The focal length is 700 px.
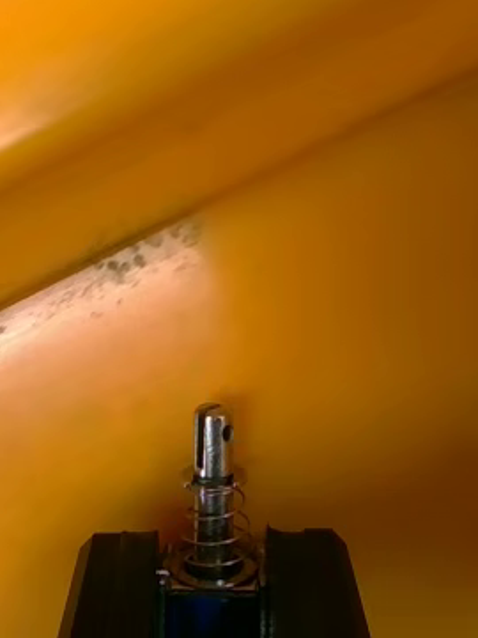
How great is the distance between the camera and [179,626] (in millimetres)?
97

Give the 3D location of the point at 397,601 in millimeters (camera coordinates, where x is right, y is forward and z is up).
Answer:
(24, 115, -43)

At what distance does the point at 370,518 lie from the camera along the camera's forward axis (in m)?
0.113

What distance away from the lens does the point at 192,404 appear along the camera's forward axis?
111 millimetres

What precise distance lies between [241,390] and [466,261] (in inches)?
1.57

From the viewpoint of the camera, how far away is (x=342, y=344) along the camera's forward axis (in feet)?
0.359

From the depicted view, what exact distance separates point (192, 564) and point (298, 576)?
15 mm

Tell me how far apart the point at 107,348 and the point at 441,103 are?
6.4 cm

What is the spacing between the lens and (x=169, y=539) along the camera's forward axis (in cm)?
11.4

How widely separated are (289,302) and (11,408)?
1.85 inches

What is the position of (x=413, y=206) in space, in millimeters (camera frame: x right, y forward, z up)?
(27, 106, 17)

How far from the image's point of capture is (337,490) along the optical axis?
11.3 centimetres

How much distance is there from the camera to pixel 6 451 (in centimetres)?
11.3

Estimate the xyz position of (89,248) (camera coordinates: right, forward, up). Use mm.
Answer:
(-21, 98, 10)

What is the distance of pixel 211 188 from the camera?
9.8cm

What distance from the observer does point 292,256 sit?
0.108 m

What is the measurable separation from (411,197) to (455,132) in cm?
1.2

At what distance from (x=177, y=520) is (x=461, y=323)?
5.4 cm
